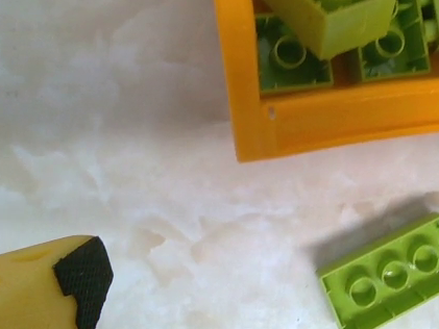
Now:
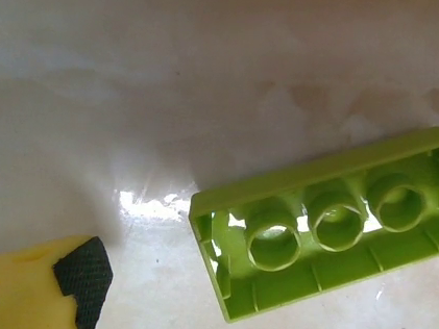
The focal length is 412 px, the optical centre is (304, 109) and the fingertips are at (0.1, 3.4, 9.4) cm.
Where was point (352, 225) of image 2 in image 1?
[403, 275]
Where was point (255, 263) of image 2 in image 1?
[356, 304]
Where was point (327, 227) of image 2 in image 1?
[389, 278]
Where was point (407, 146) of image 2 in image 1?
[422, 223]
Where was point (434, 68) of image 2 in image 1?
[424, 181]
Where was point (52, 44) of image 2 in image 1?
[240, 203]
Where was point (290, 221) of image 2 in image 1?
[369, 276]
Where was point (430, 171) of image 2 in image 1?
[437, 237]
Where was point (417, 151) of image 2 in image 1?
[429, 224]
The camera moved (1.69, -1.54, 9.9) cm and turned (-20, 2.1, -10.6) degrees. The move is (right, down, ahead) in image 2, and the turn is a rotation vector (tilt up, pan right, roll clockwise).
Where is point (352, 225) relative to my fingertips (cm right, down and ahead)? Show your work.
Same point in image 1: (403, 275)
Lens distortion: small
Corrected for the turn = (403, 275) rotated by (20, -2.1, 10.6) degrees = (363, 136)
Shift in y = 136 - 225 = -89 px
Pixels from centre = 136 - 109 = 27 px
Depth = (focal length * move down - pixels from centre * move ahead) / shift = (412 * (-1.54) - 27 * 9.9) / (-89) = (-634.48 - 267.3) / (-89) = -901.78 / (-89) = 10.1 cm
Right of the camera = (x - centre x) * depth / focal length = (352 - 304) * 10.1 / 412 = 1.2 cm
Down from the camera = (y - centre y) * depth / focal length = (225 - 109) * 10.1 / 412 = 2.8 cm
Offset = (right, down, depth) - fingertips = (1.2, 2.8, 10.1) - (0.1, 3.4, 9.4) = (1.1, -0.6, 0.7) cm
Would the fingertips close on that exact spot? maybe
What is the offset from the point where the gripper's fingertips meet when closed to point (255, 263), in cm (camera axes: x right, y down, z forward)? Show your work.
Same point in image 1: (356, 304)
Lens distortion: small
Corrected for the turn = (356, 304) rotated by (20, -2.1, 10.6) degrees = (316, 152)
Shift in y = 152 - 263 = -111 px
Pixels from centre = 152 - 109 = 43 px
Depth = (focal length * move down - pixels from centre * move ahead) / shift = (412 * (-1.54) - 43 * 9.9) / (-111) = (-634.48 - 425.7) / (-111) = -1060.18 / (-111) = 9.6 cm
Right of the camera = (x - centre x) * depth / focal length = (255 - 304) * 9.6 / 412 = -1.1 cm
Down from the camera = (y - centre y) * depth / focal length = (263 - 109) * 9.6 / 412 = 3.6 cm
Offset = (right, down, depth) - fingertips = (-1.1, 3.6, 9.6) - (0.1, 3.4, 9.4) = (-1.2, 0.2, 0.2) cm
Would the fingertips close on that exact spot? yes
